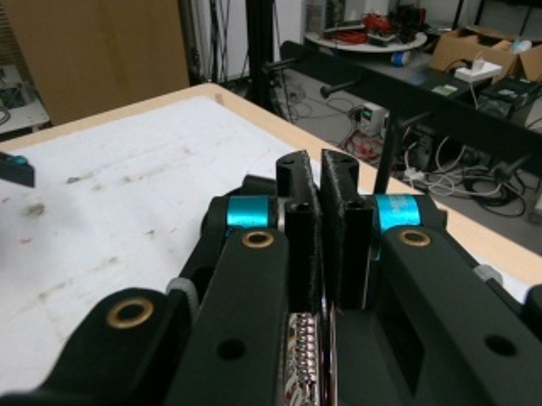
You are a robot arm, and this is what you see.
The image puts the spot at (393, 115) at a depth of 0.28m.
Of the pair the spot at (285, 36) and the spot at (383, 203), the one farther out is the spot at (285, 36).
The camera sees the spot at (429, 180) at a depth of 1.63m.
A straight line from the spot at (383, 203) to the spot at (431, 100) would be 0.19m long.
